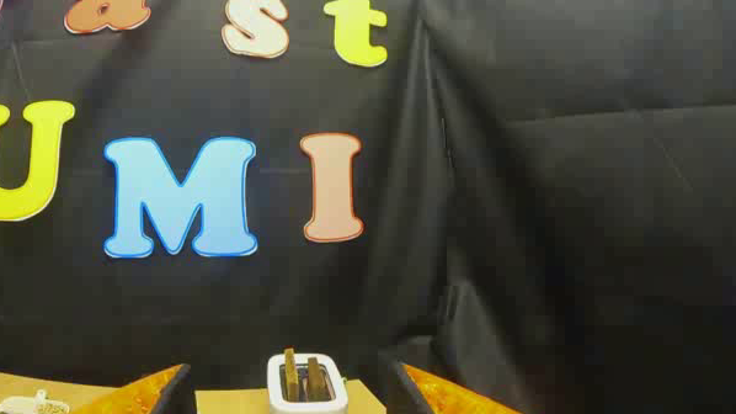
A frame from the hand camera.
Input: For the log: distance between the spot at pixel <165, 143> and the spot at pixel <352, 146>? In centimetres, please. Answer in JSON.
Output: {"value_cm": 49.7}
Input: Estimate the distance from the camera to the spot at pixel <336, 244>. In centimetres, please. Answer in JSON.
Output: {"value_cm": 104.9}
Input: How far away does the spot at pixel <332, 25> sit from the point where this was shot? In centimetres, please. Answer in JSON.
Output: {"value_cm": 106.3}
